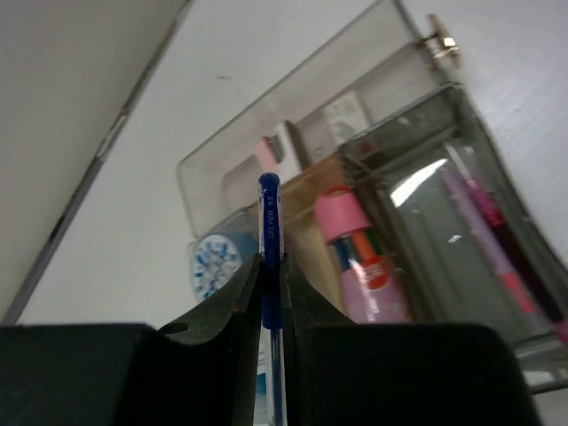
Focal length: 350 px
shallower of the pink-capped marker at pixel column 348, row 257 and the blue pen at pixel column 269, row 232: blue pen
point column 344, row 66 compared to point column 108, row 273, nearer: point column 344, row 66
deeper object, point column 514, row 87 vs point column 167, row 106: point column 167, row 106
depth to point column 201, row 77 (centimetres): 41.7
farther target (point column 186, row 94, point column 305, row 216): point column 186, row 94
